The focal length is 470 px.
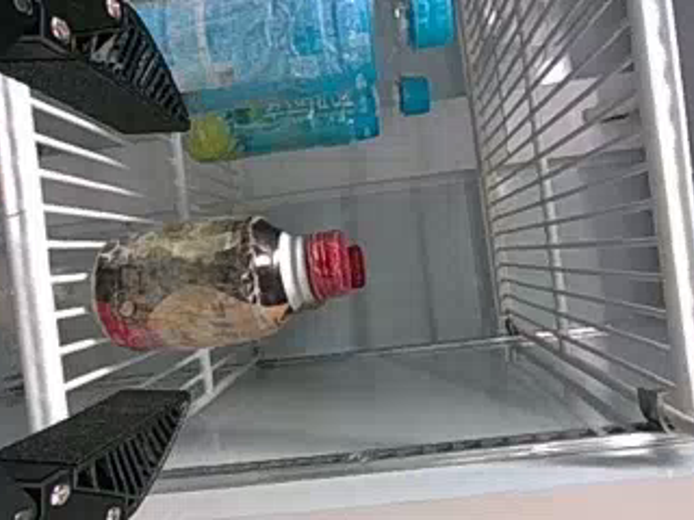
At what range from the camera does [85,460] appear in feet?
0.374

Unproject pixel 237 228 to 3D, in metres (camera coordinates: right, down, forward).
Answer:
(-0.056, -0.016, 0.244)

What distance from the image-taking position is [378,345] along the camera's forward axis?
0.556 m

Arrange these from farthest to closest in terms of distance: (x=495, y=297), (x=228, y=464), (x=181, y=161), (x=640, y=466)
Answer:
(x=495, y=297)
(x=181, y=161)
(x=228, y=464)
(x=640, y=466)

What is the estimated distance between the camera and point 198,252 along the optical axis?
238 mm

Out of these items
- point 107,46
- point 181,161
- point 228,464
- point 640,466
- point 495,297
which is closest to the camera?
point 107,46

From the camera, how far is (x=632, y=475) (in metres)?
0.193

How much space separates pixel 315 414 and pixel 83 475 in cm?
22.3

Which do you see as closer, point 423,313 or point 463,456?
point 463,456

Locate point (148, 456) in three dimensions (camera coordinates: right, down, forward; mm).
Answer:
(-58, 58, 140)

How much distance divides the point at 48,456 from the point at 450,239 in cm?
47.8

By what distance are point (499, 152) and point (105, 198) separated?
17.45 inches

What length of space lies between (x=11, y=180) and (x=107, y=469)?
154 mm

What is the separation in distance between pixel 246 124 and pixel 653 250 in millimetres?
454

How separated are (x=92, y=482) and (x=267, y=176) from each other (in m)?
0.460

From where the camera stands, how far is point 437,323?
1.797 feet

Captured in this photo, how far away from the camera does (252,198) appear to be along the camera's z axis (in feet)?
1.810

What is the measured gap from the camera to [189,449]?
284 mm

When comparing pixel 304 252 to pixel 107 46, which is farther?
pixel 304 252

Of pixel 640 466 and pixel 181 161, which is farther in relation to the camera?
pixel 181 161

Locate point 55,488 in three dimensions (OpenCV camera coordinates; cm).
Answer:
(-6.3, 4.9, 10.3)

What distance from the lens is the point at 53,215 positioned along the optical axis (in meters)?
0.549

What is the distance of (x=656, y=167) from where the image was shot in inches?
7.58
